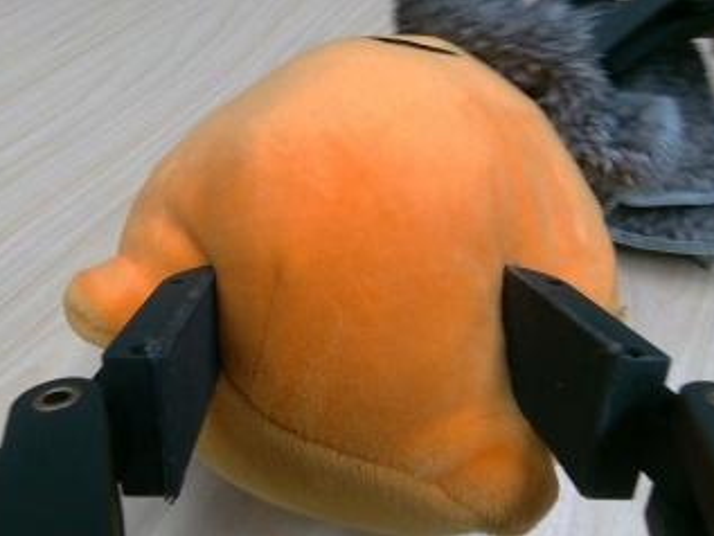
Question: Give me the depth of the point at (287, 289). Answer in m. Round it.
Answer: About 0.09 m.

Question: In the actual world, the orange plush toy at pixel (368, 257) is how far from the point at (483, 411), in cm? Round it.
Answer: About 3 cm.

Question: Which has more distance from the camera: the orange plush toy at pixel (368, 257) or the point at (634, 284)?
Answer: The point at (634, 284).

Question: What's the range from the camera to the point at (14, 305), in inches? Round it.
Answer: About 7 in.

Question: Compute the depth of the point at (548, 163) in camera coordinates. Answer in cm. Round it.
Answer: About 10 cm.

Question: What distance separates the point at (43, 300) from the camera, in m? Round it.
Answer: About 0.18 m.

